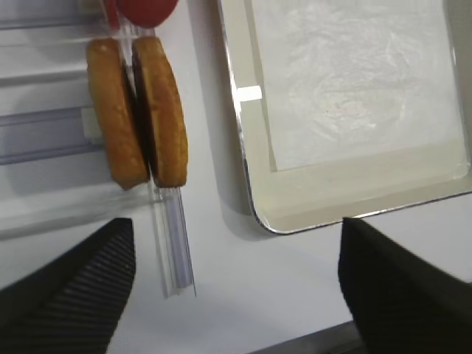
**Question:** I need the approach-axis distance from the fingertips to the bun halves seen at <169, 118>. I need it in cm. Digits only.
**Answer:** 9.2

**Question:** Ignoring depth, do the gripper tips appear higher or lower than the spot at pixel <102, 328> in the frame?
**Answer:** higher

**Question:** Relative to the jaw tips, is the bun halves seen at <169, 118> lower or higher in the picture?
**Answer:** higher

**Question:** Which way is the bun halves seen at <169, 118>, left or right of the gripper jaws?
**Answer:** left

